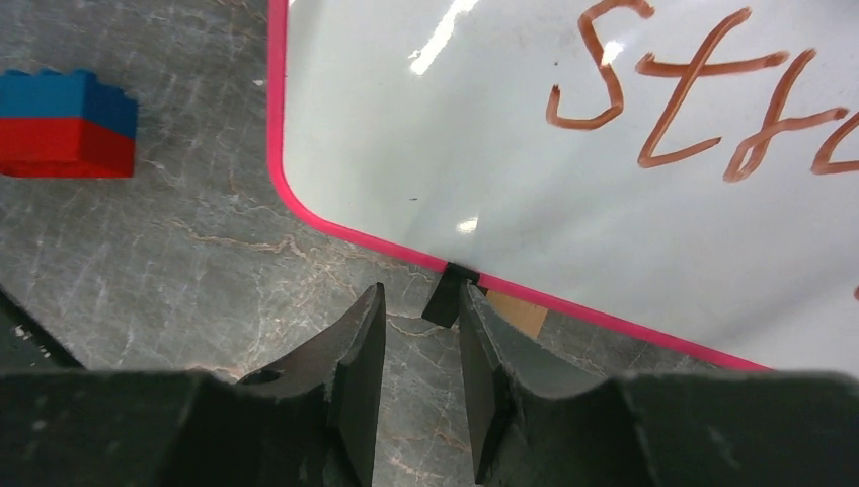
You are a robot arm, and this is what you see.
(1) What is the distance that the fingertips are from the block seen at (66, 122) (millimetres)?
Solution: 171mm
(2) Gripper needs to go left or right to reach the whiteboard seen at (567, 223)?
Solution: right
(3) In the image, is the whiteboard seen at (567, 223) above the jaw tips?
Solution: yes
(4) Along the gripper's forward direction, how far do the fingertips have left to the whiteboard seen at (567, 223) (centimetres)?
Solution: 1.4cm
